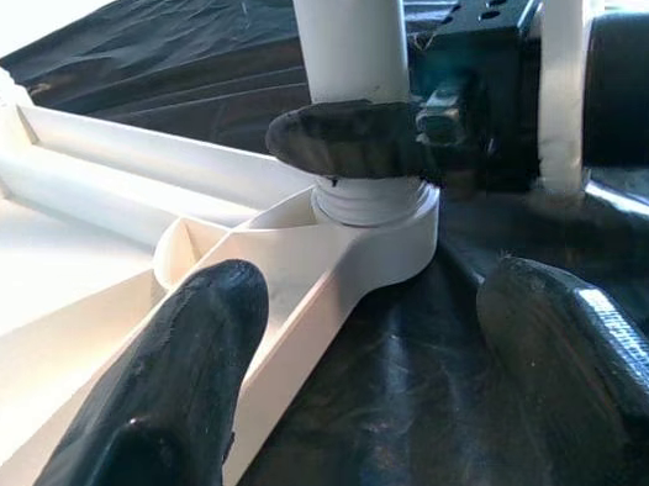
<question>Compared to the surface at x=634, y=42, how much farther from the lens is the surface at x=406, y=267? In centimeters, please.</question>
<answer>about 9.0 centimetres</answer>
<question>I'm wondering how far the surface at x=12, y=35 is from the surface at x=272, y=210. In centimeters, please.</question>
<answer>about 50.5 centimetres</answer>
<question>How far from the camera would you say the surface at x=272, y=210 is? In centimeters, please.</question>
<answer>about 21.8 centimetres</answer>
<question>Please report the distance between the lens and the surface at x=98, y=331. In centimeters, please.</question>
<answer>about 20.0 centimetres</answer>
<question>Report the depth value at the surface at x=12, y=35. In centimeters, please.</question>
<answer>about 54.8 centimetres</answer>
